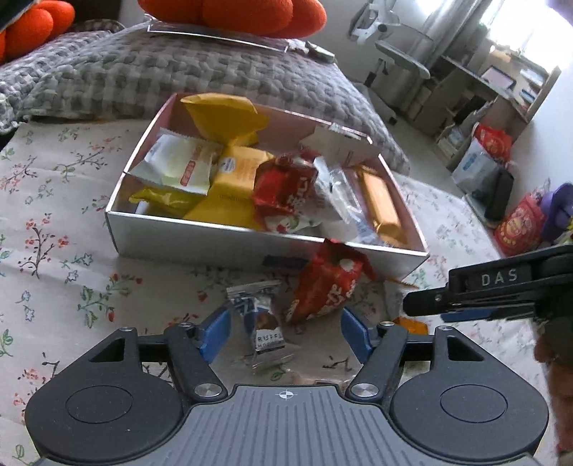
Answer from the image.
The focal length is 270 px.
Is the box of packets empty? No, it holds several packets.
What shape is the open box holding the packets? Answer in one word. Rectangular
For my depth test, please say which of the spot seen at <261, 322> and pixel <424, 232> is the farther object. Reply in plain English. Looking at the spot seen at <261, 322> and pixel <424, 232>, the one further back is pixel <424, 232>.
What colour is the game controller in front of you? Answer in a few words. Black
